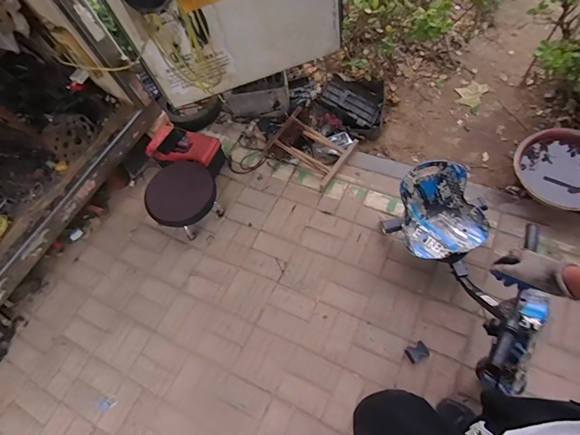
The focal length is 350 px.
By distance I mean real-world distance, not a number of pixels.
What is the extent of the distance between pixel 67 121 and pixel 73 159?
0.531ft

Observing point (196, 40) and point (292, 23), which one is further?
point (292, 23)

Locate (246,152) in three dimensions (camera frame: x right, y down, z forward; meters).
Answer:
(-0.228, -0.344, 1.875)

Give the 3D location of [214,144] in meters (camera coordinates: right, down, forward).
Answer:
(-0.360, -0.352, 1.727)

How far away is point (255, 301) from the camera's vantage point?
58.48 inches

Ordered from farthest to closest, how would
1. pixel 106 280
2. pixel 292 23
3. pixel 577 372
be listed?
1. pixel 106 280
2. pixel 292 23
3. pixel 577 372

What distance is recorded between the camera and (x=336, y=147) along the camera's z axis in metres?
1.730

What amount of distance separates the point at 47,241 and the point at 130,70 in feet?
2.650

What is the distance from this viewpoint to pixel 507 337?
761 millimetres

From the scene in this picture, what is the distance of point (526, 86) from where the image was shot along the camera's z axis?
167.7cm

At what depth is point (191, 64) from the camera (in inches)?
57.27

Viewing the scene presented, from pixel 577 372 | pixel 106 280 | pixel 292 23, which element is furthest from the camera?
pixel 106 280

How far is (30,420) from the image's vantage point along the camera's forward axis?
1.424m

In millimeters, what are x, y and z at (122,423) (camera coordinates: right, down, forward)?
(-632, 783, 1373)

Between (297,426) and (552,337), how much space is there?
3.175ft

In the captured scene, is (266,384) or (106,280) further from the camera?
(106,280)

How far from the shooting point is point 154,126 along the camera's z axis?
1789mm

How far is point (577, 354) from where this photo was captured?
46.85 inches

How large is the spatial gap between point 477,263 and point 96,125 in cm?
175.7

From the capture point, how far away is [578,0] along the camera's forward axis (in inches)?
52.90

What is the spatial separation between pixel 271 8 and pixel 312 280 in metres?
1.104

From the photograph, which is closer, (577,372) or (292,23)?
(577,372)

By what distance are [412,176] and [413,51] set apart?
3.040ft
